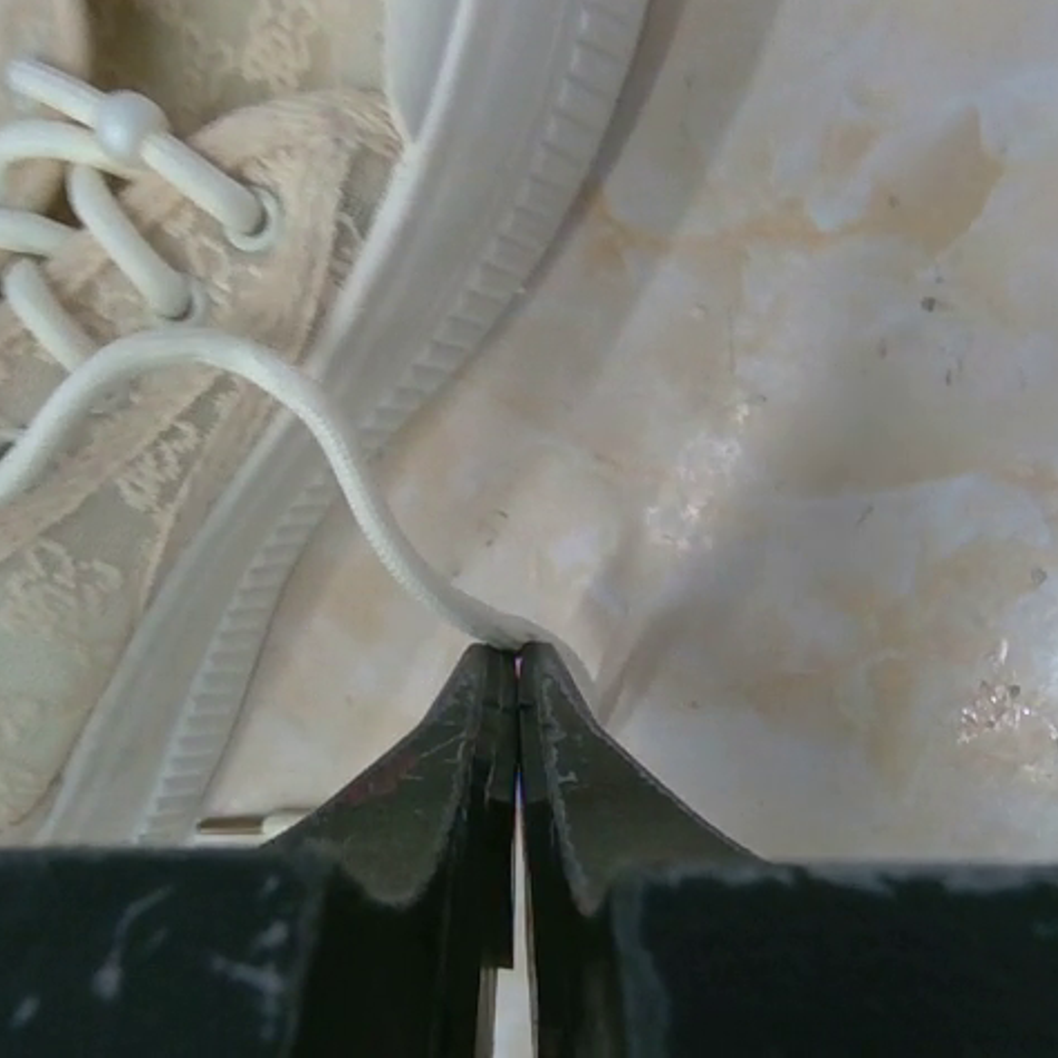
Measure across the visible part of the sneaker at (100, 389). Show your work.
Actual size ≈ 13.8 cm
Edges: (18, 61), (202, 792)
Size in the image = sqrt((202 - 18)^2 + (792 - 61)^2) = 754 px
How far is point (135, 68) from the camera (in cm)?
15.3
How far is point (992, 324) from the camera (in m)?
0.147
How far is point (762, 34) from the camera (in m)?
0.154
